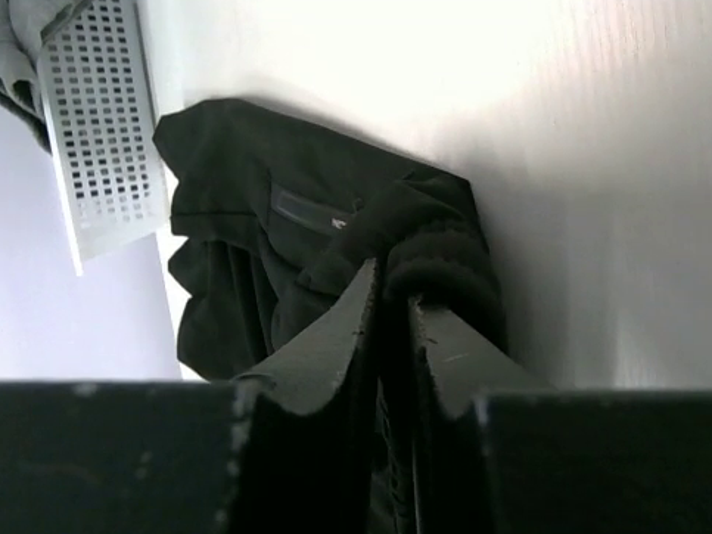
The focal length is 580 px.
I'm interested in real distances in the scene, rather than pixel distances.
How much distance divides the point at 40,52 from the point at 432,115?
0.50 meters

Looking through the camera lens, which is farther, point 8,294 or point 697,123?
point 8,294

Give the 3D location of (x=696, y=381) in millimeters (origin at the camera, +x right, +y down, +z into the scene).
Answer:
(82, 28, 136)

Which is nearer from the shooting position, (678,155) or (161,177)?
(678,155)

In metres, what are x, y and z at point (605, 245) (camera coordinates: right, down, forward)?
(0.068, -0.006, 0.155)

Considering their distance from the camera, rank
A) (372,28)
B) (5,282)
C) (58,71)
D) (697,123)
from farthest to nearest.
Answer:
(5,282), (58,71), (372,28), (697,123)

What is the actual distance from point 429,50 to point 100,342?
0.78 metres

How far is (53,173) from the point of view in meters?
0.83

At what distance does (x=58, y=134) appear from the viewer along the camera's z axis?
1.929 ft

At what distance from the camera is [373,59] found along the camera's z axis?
0.801 feet

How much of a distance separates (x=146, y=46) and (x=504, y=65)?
21.54 inches

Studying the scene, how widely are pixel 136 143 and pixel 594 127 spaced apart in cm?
58.9

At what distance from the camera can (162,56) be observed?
0.56 metres

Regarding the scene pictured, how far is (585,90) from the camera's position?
0.15 m

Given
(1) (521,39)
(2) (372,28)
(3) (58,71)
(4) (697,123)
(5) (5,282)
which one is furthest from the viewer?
(5) (5,282)

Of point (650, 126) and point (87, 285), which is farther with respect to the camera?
point (87, 285)

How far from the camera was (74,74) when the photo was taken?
591 mm

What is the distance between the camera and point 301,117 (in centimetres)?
31.1

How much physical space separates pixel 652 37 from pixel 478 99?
0.212ft

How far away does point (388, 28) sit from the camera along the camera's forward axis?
0.758ft

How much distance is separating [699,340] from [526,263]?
0.190 feet

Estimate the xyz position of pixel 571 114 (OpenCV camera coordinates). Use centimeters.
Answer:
(6.0, -4.3, 15.8)

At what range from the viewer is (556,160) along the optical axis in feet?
0.54
